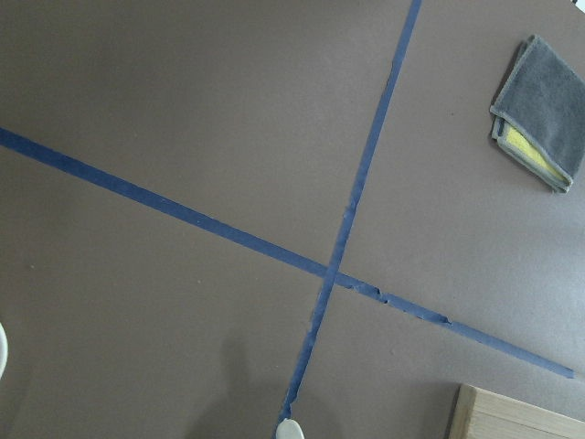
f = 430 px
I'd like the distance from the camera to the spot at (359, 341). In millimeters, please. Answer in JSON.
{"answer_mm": 353}

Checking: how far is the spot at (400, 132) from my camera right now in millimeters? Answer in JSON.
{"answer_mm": 379}

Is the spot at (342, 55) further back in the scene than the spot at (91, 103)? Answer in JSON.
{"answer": true}

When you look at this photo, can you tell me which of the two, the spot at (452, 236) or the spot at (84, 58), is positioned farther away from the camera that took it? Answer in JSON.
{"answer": "spot at (452, 236)"}

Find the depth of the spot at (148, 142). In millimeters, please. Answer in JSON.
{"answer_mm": 291}

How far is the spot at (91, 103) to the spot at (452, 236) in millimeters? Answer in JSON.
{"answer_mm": 318}

